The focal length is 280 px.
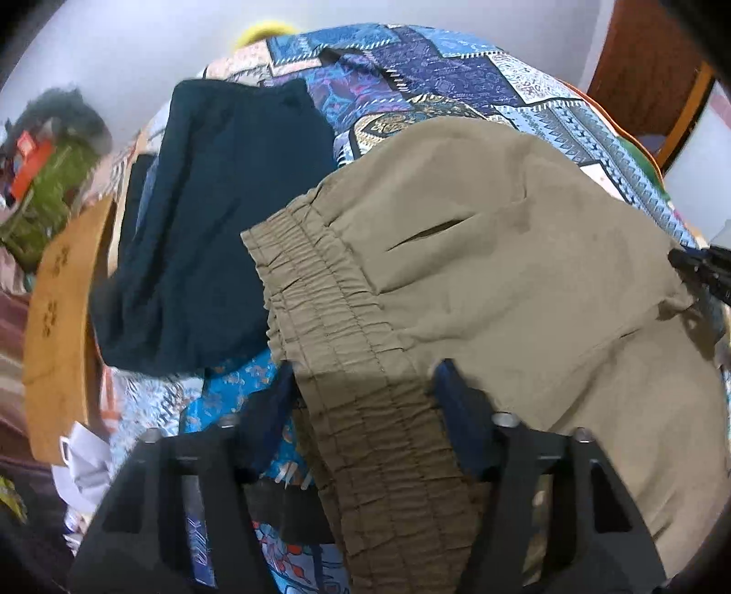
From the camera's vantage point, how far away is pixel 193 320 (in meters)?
0.198

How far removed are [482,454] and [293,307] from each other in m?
0.105

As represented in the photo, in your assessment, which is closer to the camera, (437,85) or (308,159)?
(308,159)

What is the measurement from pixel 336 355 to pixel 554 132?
41.5 cm

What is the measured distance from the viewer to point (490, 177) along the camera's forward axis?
0.176 metres

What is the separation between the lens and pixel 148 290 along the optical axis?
18.5cm

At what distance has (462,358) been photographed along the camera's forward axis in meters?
0.113

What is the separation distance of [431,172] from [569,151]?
274mm

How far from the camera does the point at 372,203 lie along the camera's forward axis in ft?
0.524

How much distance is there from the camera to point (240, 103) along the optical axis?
0.804 feet

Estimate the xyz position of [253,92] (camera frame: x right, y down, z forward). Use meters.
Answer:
(-0.135, -0.240, 0.251)

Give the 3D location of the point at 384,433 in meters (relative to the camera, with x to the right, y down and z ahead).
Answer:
(0.007, 0.053, 0.098)

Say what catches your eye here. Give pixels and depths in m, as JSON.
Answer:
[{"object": "khaki pants", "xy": [502, 273], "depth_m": 0.138}, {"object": "patchwork bedspread", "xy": [448, 73], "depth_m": 0.347}, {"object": "dark navy garment", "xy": [219, 219], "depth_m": 0.221}]

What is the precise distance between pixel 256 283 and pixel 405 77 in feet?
1.276

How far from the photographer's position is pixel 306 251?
0.500ft

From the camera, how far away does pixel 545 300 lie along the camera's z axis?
0.419 feet

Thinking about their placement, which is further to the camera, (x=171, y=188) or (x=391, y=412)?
(x=171, y=188)

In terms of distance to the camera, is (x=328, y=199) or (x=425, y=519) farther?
(x=328, y=199)
